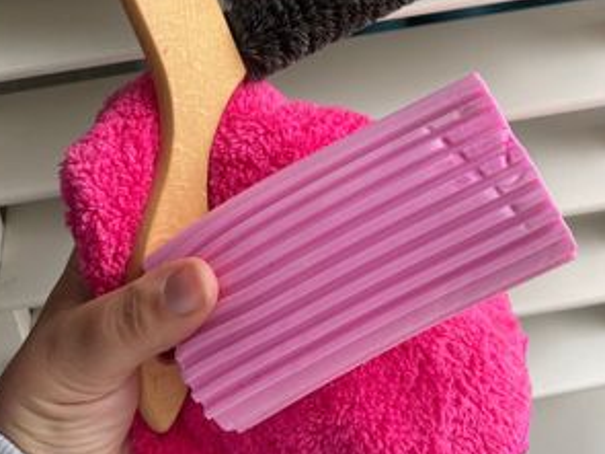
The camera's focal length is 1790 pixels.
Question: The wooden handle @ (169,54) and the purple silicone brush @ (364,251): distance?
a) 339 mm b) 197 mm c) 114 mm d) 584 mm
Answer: c

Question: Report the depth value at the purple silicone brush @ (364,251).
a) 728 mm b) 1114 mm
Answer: a

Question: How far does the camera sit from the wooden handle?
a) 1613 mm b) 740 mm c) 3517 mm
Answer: b

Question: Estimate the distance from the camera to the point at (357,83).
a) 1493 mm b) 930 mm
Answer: b

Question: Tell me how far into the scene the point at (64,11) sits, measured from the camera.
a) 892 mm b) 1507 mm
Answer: a

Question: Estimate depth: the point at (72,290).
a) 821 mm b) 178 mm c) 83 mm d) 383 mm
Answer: a

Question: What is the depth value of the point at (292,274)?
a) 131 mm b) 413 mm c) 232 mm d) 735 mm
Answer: d

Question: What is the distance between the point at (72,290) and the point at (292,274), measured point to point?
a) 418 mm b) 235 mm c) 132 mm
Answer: c

